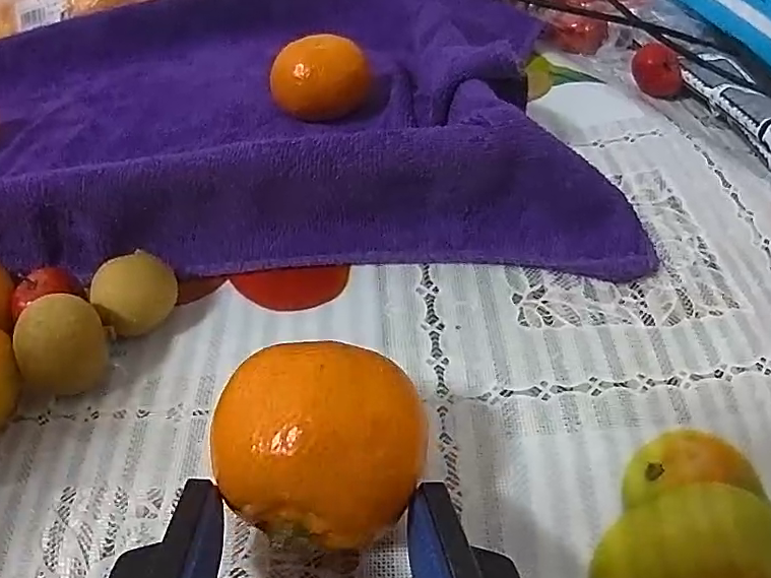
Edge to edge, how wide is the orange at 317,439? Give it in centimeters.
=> 3.9 centimeters.
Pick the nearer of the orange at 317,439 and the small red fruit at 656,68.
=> The orange.
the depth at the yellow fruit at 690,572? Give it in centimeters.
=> 11.1 centimeters.
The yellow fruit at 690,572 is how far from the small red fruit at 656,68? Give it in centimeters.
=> 24.0 centimeters.
